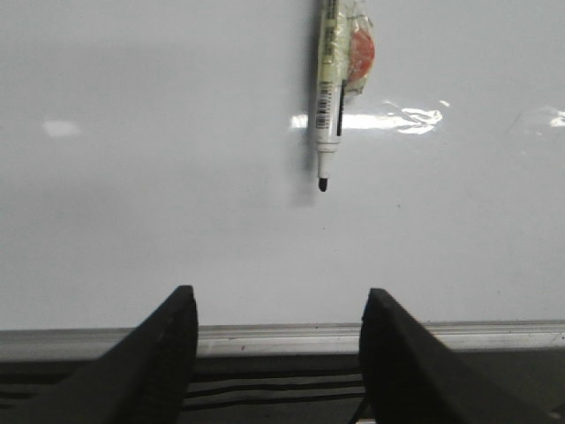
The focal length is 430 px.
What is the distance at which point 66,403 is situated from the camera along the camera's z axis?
6.4 cm

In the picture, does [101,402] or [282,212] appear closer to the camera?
[101,402]

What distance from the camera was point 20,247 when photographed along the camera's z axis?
0.251m

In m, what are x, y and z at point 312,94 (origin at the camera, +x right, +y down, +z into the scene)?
(0.017, -0.056, 0.242)

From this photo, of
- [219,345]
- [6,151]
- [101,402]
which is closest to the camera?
[101,402]

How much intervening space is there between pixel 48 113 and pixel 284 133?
12.8 cm

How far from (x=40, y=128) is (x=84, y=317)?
11.3 cm

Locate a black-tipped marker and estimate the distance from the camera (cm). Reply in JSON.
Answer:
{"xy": [328, 98], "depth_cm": 22.1}

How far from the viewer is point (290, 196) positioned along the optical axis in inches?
9.98

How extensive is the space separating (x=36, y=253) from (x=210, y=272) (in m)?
0.099

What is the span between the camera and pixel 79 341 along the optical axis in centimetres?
26.3

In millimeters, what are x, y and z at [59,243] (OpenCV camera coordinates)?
(-128, 28, 252)

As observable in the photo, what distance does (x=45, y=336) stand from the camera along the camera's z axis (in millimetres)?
262

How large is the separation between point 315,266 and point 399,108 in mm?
104

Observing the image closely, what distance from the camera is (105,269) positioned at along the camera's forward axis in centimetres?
25.7

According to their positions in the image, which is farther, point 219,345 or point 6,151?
point 219,345

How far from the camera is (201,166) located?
0.247m

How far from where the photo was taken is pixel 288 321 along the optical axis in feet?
0.888
